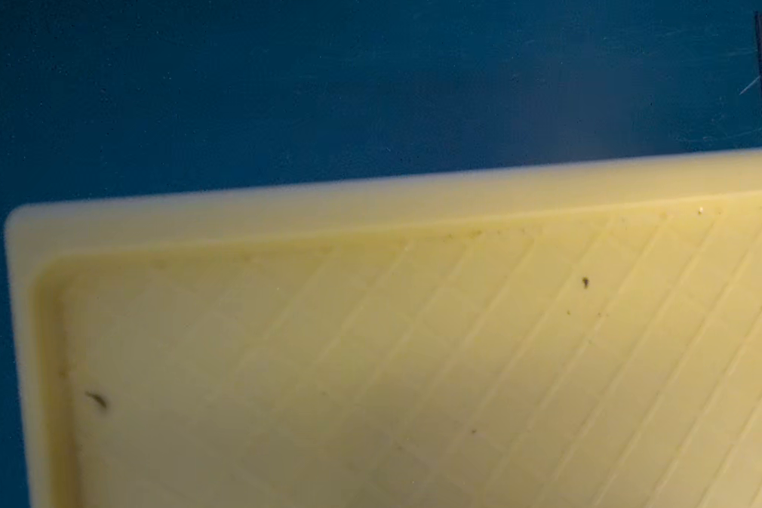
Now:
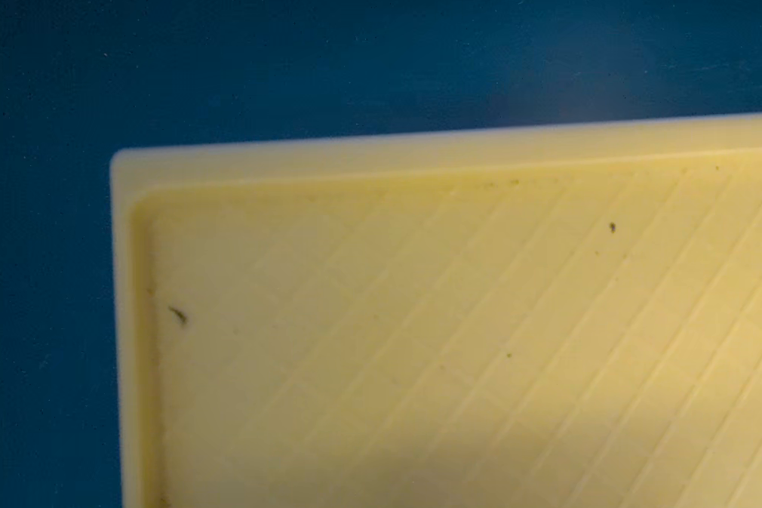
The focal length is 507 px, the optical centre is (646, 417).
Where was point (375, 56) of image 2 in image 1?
[301, 24]
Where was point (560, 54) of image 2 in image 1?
[510, 20]
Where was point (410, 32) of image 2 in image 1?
out of view
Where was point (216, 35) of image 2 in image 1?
out of view
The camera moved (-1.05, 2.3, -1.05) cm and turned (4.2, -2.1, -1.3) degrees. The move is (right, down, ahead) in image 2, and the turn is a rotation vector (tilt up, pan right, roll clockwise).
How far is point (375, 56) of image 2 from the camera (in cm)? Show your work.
Match in image 1: (301, 24)
Lens distortion: small, but non-square pixels can throw off triangulation
Depth ≈ 35.1 cm
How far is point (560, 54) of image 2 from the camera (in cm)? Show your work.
Match in image 1: (510, 20)
Lens distortion: small, but non-square pixels can throw off triangulation
Depth ≈ 37.3 cm
